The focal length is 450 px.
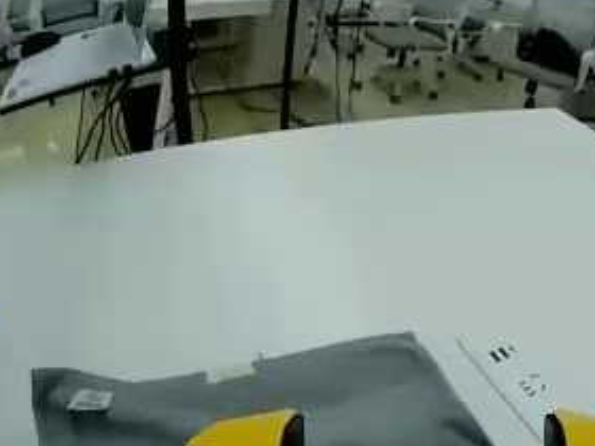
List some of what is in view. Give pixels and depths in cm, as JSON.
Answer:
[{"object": "white power strip", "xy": [515, 376], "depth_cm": 33.5}]

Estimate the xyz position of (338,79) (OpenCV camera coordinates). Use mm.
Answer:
(250, -950, 2881)

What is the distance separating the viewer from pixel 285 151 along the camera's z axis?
658 mm

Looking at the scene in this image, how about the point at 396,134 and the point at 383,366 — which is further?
the point at 396,134

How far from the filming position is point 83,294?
424 mm

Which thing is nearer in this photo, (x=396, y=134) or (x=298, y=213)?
(x=298, y=213)

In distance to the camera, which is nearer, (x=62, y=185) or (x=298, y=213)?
(x=298, y=213)

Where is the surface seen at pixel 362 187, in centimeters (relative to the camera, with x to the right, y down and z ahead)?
(8.4, -4.6, 57.8)

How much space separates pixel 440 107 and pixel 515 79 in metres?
1.247

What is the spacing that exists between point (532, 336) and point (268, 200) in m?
0.340

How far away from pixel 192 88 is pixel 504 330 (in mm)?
2851

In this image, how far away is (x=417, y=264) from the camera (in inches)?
18.00

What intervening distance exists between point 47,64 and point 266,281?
593mm

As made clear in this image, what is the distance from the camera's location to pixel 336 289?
1.410ft

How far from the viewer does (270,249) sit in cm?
48.1

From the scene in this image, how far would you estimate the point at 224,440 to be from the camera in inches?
3.35

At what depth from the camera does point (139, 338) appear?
38.1cm

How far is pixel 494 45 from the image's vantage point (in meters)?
2.301
